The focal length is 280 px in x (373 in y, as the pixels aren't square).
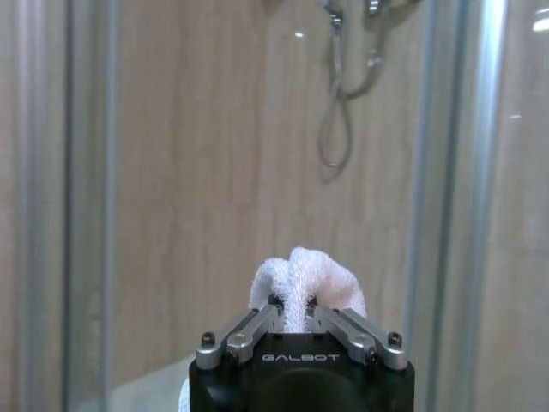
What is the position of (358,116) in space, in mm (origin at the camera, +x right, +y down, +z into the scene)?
(210, -189, 740)

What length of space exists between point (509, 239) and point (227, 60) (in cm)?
75.8

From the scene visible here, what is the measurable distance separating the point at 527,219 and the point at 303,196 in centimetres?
49.5

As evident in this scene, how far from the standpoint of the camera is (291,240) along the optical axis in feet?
2.746

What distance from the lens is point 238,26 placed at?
837mm

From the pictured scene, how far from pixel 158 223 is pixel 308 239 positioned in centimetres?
40.1

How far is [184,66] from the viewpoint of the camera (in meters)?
0.700

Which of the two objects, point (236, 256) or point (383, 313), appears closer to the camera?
point (383, 313)

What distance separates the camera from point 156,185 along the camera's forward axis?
0.667 metres

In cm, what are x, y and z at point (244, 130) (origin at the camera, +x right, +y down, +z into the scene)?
(-11.0, -19.0, 86.8)

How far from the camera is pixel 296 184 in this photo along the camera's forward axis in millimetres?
830

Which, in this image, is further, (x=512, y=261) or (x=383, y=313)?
(x=383, y=313)

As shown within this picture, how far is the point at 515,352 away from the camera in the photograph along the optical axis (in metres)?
0.556

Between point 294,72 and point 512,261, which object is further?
point 294,72

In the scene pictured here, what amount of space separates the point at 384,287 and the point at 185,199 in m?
0.536

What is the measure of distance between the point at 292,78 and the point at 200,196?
38.2 centimetres

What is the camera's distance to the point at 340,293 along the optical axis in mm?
216

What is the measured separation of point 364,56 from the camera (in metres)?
0.733

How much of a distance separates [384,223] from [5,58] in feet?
2.562

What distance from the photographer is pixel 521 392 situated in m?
0.555

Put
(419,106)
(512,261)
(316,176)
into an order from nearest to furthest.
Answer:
(512,261) → (419,106) → (316,176)

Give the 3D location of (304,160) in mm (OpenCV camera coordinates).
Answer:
(72, -111, 819)

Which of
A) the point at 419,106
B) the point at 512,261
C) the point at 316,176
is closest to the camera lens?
the point at 512,261
